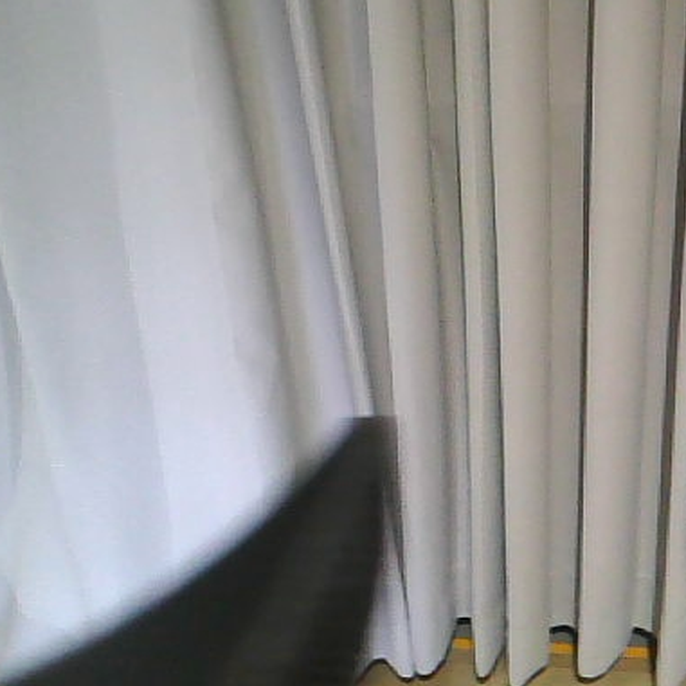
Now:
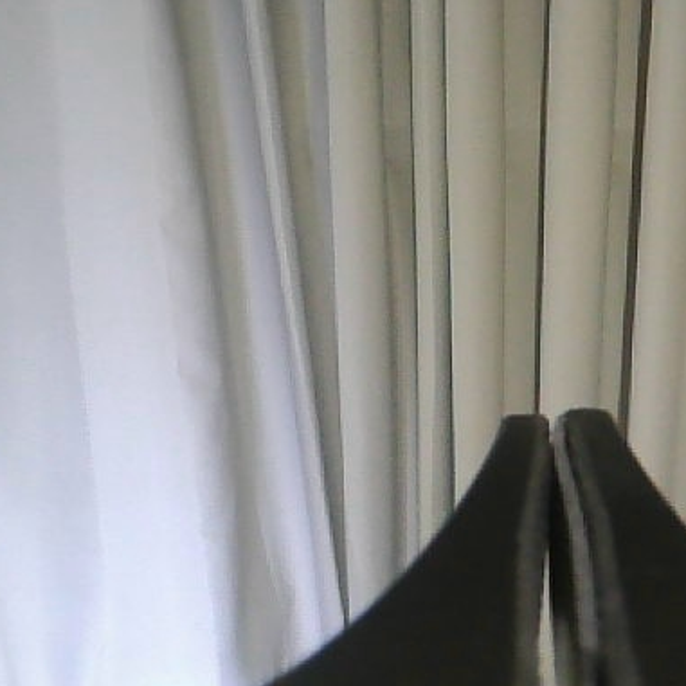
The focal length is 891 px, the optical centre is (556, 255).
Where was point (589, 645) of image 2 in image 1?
on the gripper
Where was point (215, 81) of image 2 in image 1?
[262, 67]
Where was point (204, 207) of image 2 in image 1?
[256, 193]
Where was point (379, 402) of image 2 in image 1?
[430, 375]
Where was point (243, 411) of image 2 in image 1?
[301, 386]
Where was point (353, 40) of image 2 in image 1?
[398, 23]
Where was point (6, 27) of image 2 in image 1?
[56, 19]
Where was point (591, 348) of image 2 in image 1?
[638, 324]
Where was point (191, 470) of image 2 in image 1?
[254, 444]
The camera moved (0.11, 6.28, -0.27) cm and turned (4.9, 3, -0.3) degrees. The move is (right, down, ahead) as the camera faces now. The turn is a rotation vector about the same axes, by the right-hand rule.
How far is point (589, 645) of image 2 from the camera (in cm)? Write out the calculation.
In image 1: it moves with the camera, so can't triangulate
Estimated depth ≈ 7.8 cm
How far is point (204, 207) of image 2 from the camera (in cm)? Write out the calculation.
In image 1: (256, 193)
Lens distortion: small
With the camera's turn undone = (256, 193) rotated by (-4.9, -3, 0.3) degrees = (204, 267)
Parallax in y = 267 - 207 = 60 px
Pixels from centre = 267 - 255 = 12 px
Depth = (focal length * move down - pixels from centre * move ahead) / parallax = (891 * 6.28 - 12 * (-0.27)) / 60 = (5595.48 - (-3.24)) / 60 = 5598.72 / 60 = 93.3 cm
